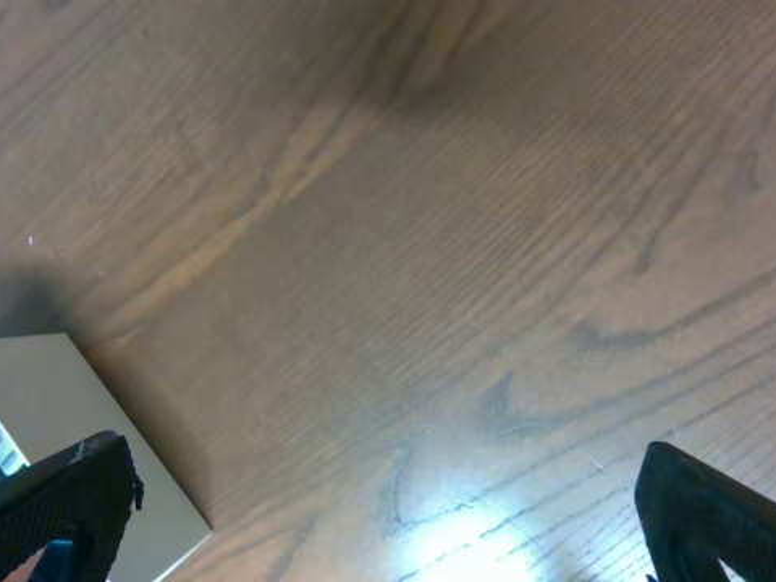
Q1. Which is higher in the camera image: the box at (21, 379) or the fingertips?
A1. the box at (21, 379)

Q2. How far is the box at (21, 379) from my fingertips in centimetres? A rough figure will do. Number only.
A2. 33

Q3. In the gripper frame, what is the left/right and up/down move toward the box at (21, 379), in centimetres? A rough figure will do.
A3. 23 left; 12 down

